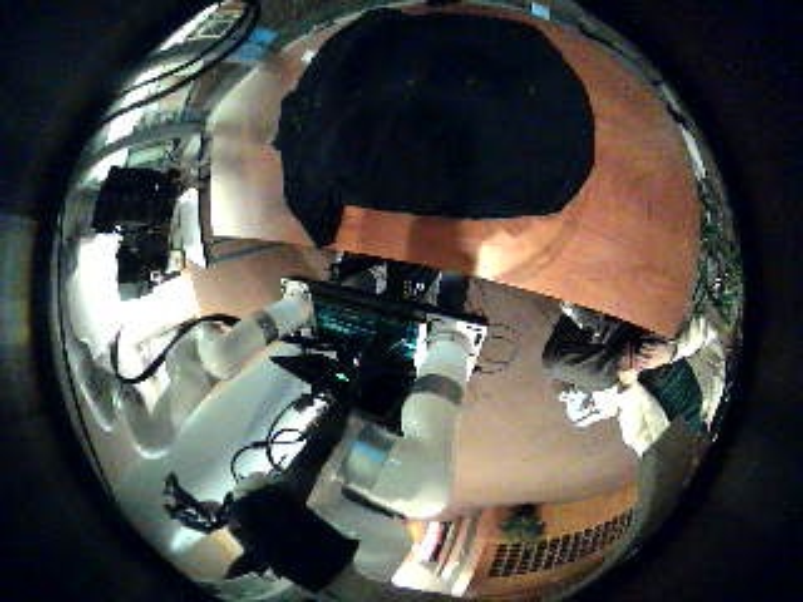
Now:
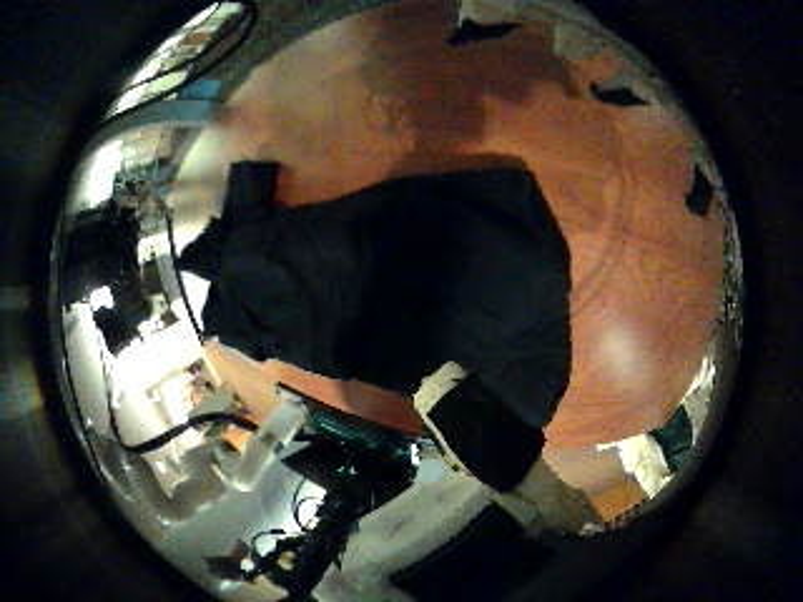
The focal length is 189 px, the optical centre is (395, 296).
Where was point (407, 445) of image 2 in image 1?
[415, 329]
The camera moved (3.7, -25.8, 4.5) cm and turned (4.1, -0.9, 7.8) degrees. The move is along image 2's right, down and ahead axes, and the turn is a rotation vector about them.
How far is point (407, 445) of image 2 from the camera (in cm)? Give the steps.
Match in image 1: (415, 329)
Lens distortion: too large to triangulate
Depth by eye ≈ 37.9 cm
